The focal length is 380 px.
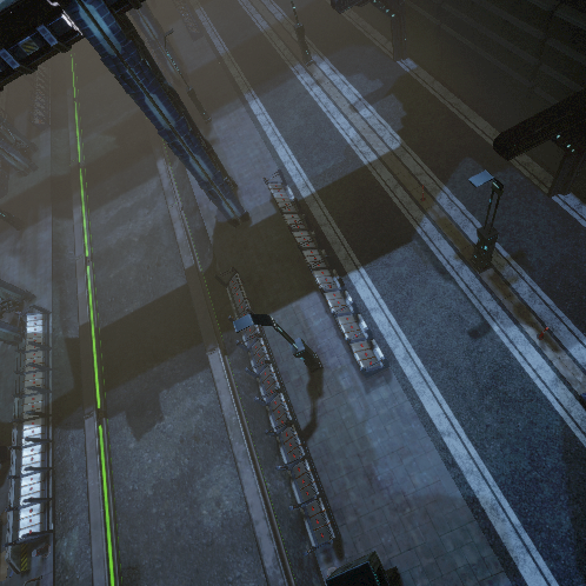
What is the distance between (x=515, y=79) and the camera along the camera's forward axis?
14.3 m

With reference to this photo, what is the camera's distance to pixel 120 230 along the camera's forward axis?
23837mm

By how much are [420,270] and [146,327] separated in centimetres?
1399

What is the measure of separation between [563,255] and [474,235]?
304cm

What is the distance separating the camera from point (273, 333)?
1636 centimetres

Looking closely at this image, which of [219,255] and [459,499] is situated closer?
[459,499]

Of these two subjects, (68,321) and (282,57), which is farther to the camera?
(282,57)

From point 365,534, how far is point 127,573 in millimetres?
9664

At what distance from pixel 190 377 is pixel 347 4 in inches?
766

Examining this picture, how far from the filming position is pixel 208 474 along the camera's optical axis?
1588 centimetres

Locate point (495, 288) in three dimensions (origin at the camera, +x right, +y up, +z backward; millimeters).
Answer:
(7602, 202, -14360)

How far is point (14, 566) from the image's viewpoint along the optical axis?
15.1 meters

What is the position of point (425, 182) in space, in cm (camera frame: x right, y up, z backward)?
(609, 512, -1721)

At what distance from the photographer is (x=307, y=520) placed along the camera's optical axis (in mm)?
13038

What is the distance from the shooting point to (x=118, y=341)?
20104 millimetres

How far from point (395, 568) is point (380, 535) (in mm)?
884

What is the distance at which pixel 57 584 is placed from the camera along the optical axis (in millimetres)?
14955

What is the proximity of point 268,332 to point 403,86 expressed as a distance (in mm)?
15338

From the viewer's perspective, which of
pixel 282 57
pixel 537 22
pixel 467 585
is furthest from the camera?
pixel 282 57

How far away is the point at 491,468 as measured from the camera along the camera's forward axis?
12280mm

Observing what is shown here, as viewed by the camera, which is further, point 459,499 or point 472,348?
point 472,348

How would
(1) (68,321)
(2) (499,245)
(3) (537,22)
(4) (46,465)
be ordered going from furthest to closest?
1. (1) (68,321)
2. (4) (46,465)
3. (2) (499,245)
4. (3) (537,22)

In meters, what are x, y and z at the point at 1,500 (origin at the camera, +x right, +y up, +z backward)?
(-12.86, -9.09, -16.99)
